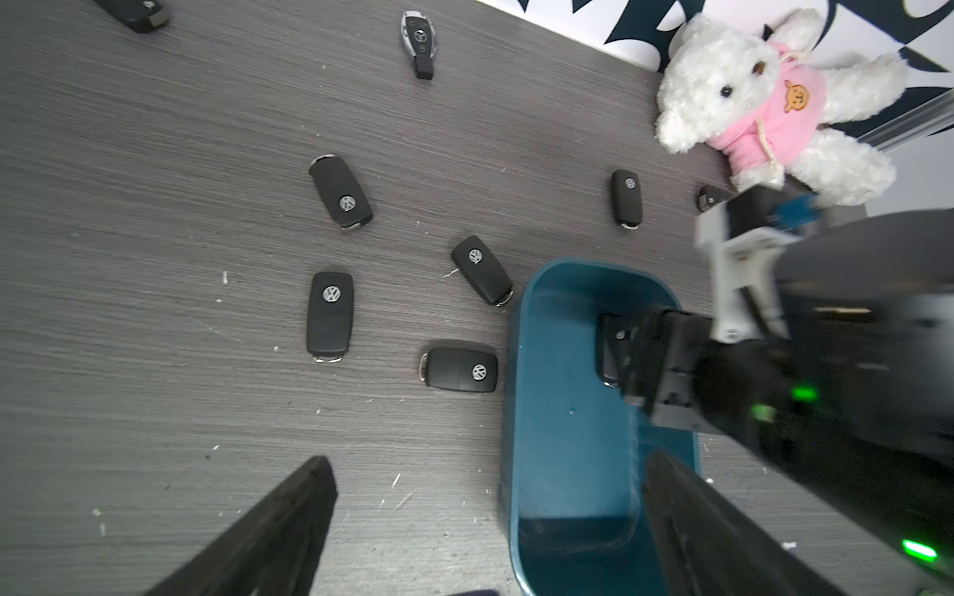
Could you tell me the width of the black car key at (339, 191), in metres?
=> 0.035 m.
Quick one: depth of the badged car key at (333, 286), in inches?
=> 10.9 in.
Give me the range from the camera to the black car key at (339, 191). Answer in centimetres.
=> 30.1 cm.
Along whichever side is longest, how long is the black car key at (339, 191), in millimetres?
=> 72 mm.
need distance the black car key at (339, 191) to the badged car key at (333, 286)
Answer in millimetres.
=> 84 mm.
